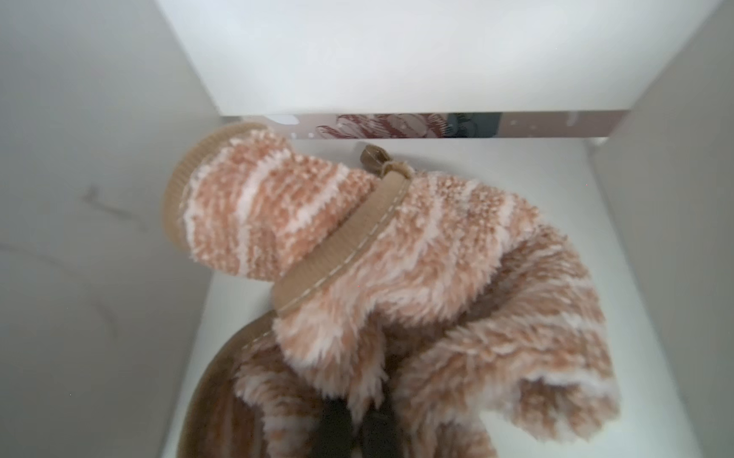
Measured from the camera, the surface at (368, 362) is 9 cm away.
The surface at (269, 430) sits 8 cm from the camera.
The actual distance between the surface at (269, 430) and the surface at (367, 380) is close to 3 cm.
The surface at (496, 407) appears at a camera distance of 9 cm.
Seen from the camera, the surface at (295, 392) lies at a depth of 9 cm.
The z-distance from the camera to the surface at (417, 433) is 8 cm.
The range from the camera to the surface at (322, 412) is 8 cm.
